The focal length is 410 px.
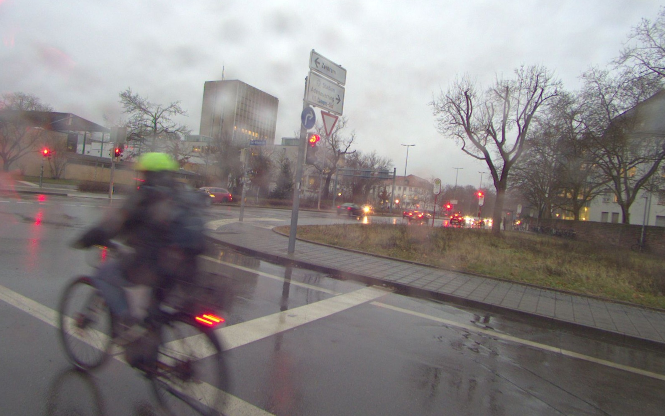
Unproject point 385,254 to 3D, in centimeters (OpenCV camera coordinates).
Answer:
(154, 133, 1229)

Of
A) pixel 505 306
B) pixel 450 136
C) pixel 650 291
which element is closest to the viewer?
pixel 505 306

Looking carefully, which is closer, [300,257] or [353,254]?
[300,257]

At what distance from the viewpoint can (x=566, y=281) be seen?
10.8 m

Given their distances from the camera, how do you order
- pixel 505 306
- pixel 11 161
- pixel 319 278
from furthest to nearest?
1. pixel 11 161
2. pixel 319 278
3. pixel 505 306

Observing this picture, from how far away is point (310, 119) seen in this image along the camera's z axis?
437 inches

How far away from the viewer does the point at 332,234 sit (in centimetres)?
1519

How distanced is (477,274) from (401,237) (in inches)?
235

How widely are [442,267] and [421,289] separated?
2960mm

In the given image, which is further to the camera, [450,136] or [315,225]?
[450,136]

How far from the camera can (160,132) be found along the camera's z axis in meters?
54.4

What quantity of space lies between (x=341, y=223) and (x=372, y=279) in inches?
444

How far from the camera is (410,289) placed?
8590mm

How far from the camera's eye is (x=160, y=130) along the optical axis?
161 feet

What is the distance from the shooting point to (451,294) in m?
8.28

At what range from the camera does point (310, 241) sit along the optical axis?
13400mm

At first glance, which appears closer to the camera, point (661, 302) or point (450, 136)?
point (661, 302)

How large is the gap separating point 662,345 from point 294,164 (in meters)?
8.33

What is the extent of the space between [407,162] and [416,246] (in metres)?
61.7

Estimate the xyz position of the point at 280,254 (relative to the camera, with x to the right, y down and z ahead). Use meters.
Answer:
(-1.36, 1.16, 10.52)

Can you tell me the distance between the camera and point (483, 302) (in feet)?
26.1

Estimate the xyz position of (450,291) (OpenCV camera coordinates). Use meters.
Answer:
(2.40, 1.64, 8.55)

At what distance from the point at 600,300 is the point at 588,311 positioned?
60.5 inches
